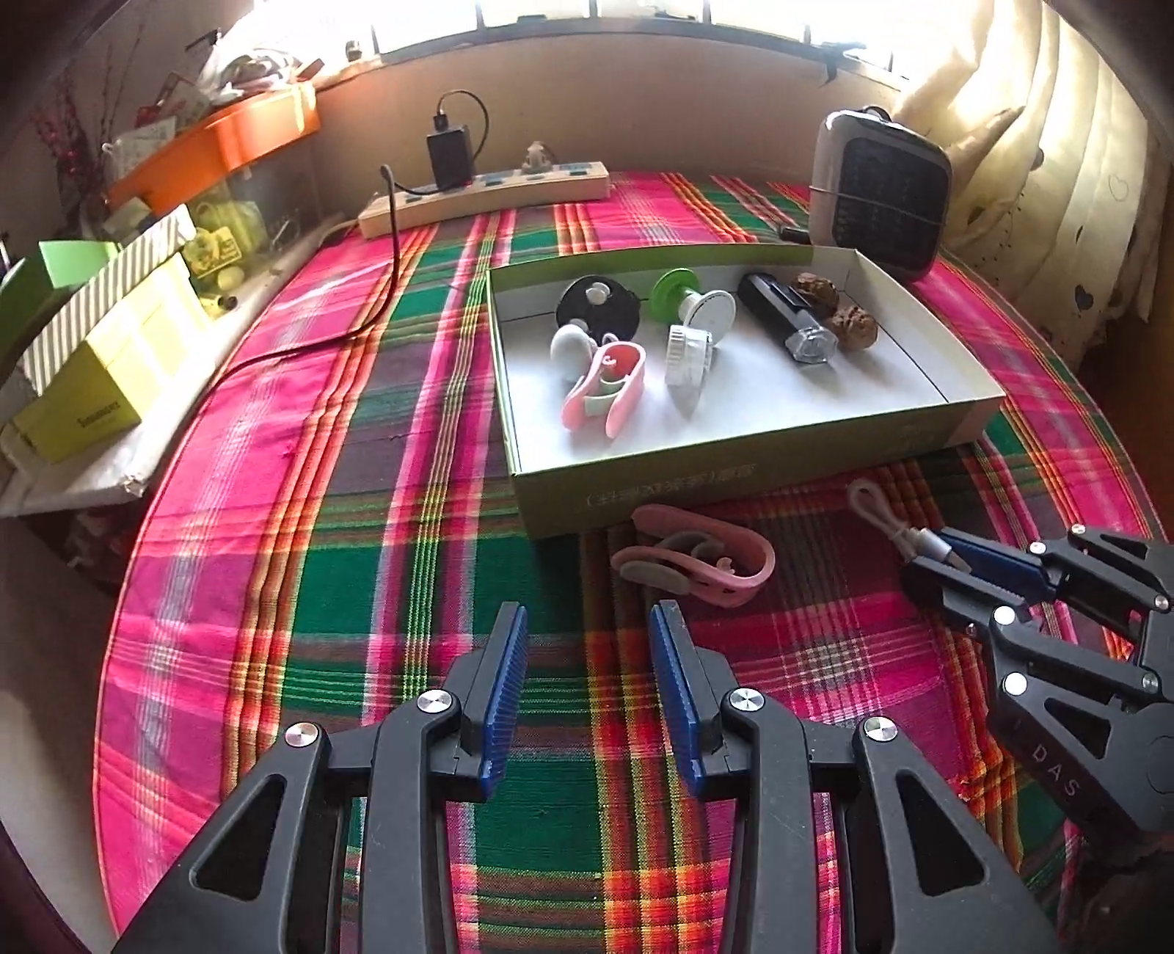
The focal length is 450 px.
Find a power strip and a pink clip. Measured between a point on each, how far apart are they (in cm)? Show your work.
Power strip: pixel (572, 180), depth ≈ 35.1 cm
Pink clip: pixel (687, 534), depth ≈ 14.2 cm
Offset in the image plane ≈ 31.5 cm
Depth offset = 35.1 − 14.2 = 20.9 cm
Straight-line distance = √(offset in the image plane² + depth offset²) = √(31.5² + 20.9²) = 37.8 cm
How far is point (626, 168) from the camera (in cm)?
46.9
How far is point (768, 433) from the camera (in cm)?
13.4
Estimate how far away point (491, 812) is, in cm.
10.7
